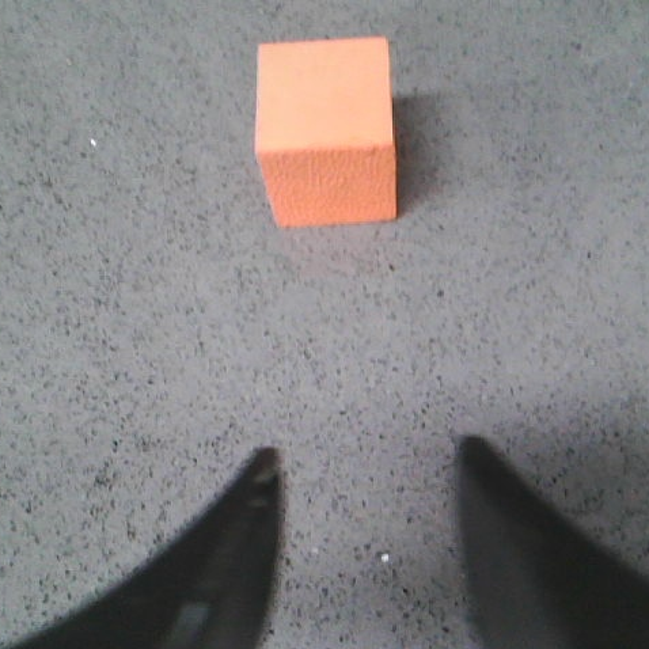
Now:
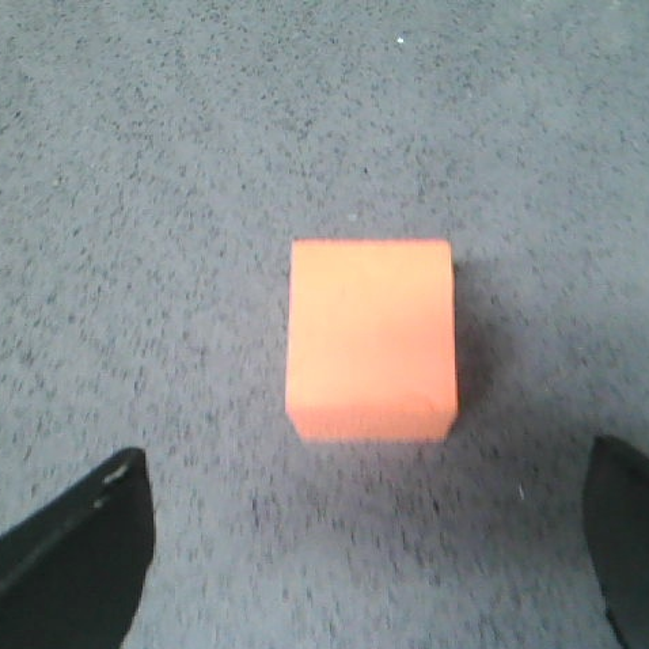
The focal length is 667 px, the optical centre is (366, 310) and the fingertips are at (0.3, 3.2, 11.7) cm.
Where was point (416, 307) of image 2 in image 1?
[359, 81]
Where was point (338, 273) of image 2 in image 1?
[295, 62]
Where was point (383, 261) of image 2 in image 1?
[331, 52]
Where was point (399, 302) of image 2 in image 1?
[346, 78]
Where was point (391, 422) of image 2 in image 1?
[346, 182]
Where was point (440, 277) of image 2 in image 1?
[379, 60]
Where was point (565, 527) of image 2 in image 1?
[500, 274]
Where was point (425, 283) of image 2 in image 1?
[367, 65]
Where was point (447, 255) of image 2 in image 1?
[384, 47]
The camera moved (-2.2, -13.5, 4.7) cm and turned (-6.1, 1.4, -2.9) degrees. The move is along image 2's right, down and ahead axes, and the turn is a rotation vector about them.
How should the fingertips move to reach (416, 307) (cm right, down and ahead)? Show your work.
In image 1: (359, 81)
Lens distortion: small
Without the rotation = (359, 81) rotated by (6.1, -1.4, 2.9) degrees = (356, -2)
Parallax in y = -2 - 307 = -309 px
Pixels from centre = -2 - 310 = -312 px
Depth = (focal length × move down - pixels from centre × move ahead) / parallax = (667 × (-13.5) - (-312) × 4.7) / (-309) = (-9004.5 - (-1466.4)) / (-309) = -7538.1 / (-309) = 24.4 cm
Right of the camera = (x - centre x) × depth / focal length = (416 - 366) × 24.4 / 667 = 1.8 cm
Down from the camera = (y - centre y) × depth / focal length = (307 - 310) × 24.4 / 667 = -0.1 cm
From the fingertips = (right, down, depth) - fingertips = (1.8, -0.1, 24.4) - (0.3, 3.2, 11.7) = (1.5, -3.3, 12.7) cm
If I closed now, would that point be between the fingertips? no
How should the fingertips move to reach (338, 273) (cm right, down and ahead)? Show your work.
In image 1: (295, 62)
Lens distortion: small
Without the rotation = (295, 62) rotated by (6.1, -1.4, 2.9) degrees = (290, -27)
Parallax in y = -27 - 273 = -300 px
Pixels from centre = -27 - 310 = -337 px
Depth = (focal length × move down - pixels from centre × move ahead) / parallax = (667 × (-13.5) - (-337) × 4.7) / (-300) = (-9004.5 - (-1583.9)) / (-300) = -7420.6 / (-300) = 24.7 cm
Right of the camera = (x - centre x) × depth / focal length = (338 - 366) × 24.7 / 667 = -1.0 cm
Down from the camera = (y - centre y) × depth / focal length = (273 - 310) × 24.7 / 667 = -1.4 cm
From the fingertips = (right, down, depth) - fingertips = (-1.0, -1.4, 24.7) - (0.3, 3.2, 11.7) = (-1.3, -4.6, 13.0) cm
If I closed now, would that point be between the fingertips? no
